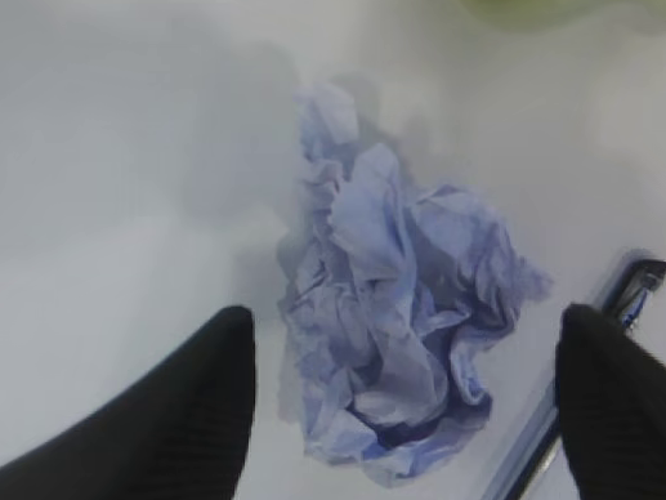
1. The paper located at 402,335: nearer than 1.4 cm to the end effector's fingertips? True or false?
False
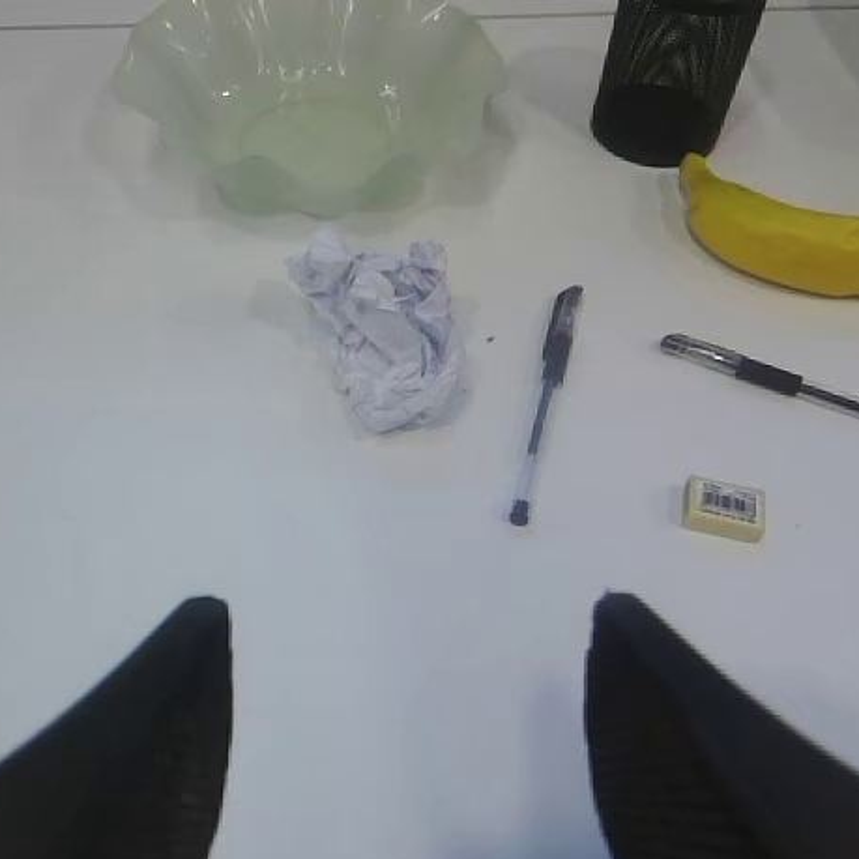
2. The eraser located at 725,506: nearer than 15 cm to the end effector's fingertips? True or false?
False
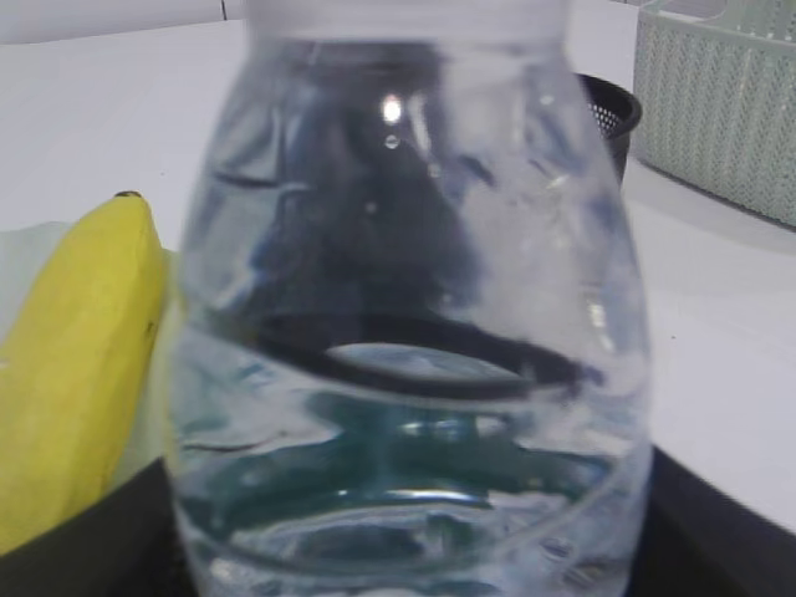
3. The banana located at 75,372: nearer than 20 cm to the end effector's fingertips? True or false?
True
